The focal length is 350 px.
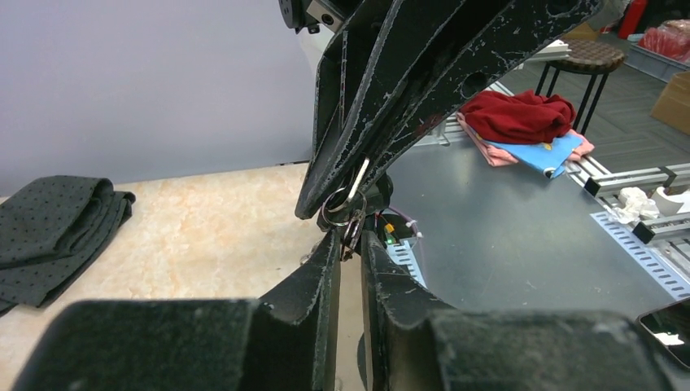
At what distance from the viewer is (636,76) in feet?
10.840

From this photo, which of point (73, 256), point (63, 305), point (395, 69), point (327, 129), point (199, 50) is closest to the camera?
point (395, 69)

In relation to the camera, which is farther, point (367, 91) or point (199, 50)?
point (199, 50)

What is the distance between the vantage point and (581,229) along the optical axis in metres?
0.605

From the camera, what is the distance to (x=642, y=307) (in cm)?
48.7

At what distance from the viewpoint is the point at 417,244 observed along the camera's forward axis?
23.11 inches

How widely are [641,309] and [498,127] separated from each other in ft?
1.348

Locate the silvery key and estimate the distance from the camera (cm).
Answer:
[359, 173], 13.0 cm

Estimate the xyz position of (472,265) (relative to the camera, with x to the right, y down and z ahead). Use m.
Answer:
(0.191, 0.110, 0.550)

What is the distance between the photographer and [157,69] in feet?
2.168

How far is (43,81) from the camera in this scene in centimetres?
64.1

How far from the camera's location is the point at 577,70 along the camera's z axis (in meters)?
1.630

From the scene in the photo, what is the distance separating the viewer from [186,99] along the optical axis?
0.705 metres

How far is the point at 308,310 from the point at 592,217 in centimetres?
71.1

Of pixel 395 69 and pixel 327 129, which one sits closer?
pixel 395 69

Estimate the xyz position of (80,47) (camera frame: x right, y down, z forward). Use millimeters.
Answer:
(-479, -263, 617)

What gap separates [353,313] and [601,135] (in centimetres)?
274.9

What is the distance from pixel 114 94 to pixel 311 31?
485 mm
